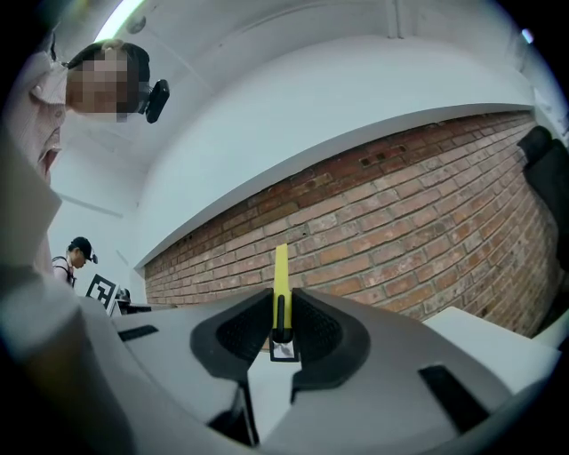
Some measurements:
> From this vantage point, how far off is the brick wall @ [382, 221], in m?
0.40 m.
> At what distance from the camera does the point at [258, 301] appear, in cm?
8 cm.
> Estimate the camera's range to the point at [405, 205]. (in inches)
15 in.
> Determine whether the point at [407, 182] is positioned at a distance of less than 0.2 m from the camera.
No.
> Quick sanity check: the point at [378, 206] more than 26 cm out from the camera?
Yes.
